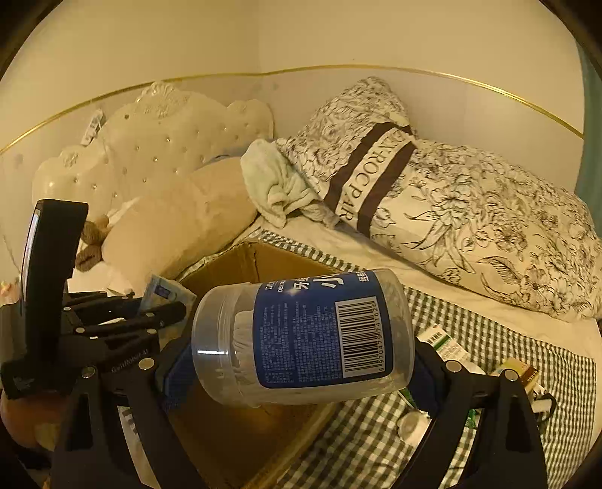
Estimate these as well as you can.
Q: I need to know if pixel column 137, row 213 is closer than 40 centimetres to the camera.
A: nope
Q: Figure out whether the green-and-white carton at column 444, row 342 or pixel column 351, row 87 is nearer the camera.
A: green-and-white carton at column 444, row 342
Q: Find the depth of the blue label at column 301, row 334. Give it in centimetres.
A: 8.1
Q: Can you see whether the open cardboard box at column 240, row 263 or the white cap at column 412, row 425 is farther from the camera?
A: open cardboard box
Q: At what distance from the camera does pixel column 163, row 111 appear, in centimetres?
A: 89.9
